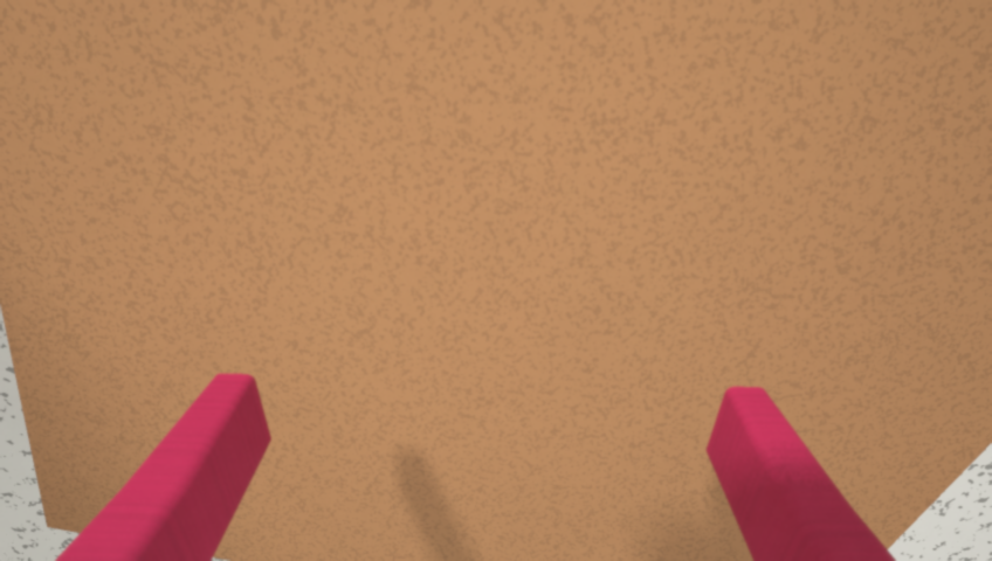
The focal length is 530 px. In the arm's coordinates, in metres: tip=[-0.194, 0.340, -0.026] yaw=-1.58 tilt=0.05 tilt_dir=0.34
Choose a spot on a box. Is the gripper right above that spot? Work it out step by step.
Box: pixel (500, 258)
Going straight down, the gripper lands at: (495, 304)
Offset right in the image ~ 0.000 m
Offset up in the image ~ 0.011 m
Image right, in the arm's axes = (cos(yaw), sin(yaw)) = (cos(-1.58), sin(-1.58)) = (-0.009, -1.000)
Image up, in the arm's axes = (-sin(yaw), cos(yaw)) = (1.000, -0.009)
Move = offset right * image right + offset up * image up = 0.000 * (-0.009, -1.000) + 0.011 * (1.000, -0.009) = (0.011, 0.000) m
New position = tip + move = (-0.194, 0.340) + (0.011, 0.000) = (-0.183, 0.340) m
Distance to move = sqrt(0.011**2 + 0.000**2) = 0.011 m
Lined up (within 0.02 m)? 0.011 < 0.02, so yes
